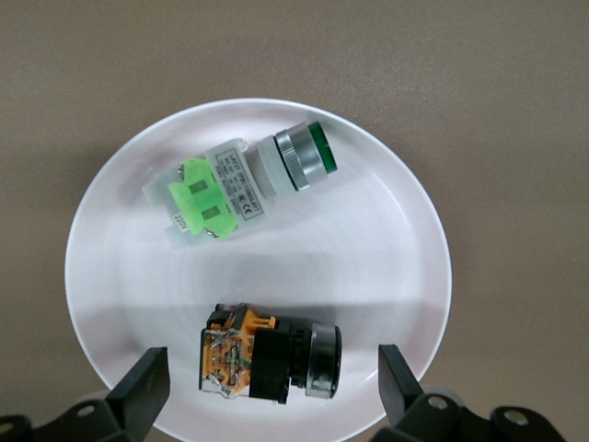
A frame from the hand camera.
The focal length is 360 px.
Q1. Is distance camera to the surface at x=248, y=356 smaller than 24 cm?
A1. Yes.

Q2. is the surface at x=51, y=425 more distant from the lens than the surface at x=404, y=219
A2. No.

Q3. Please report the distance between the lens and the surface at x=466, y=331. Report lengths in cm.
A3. 19.4

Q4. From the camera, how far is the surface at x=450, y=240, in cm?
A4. 18.2

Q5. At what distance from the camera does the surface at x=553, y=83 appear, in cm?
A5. 16.3

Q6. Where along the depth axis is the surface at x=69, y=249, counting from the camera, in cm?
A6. 16.3

